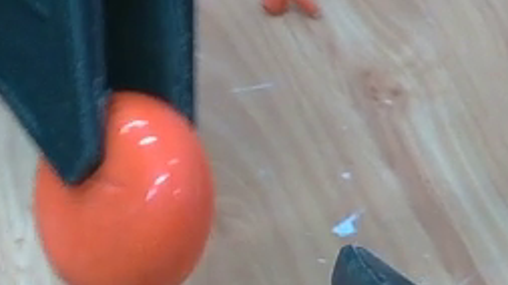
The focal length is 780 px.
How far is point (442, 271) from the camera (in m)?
0.340
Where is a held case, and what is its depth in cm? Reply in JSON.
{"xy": [127, 199], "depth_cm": 16.5}
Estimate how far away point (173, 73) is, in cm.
18.3
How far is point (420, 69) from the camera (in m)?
0.407
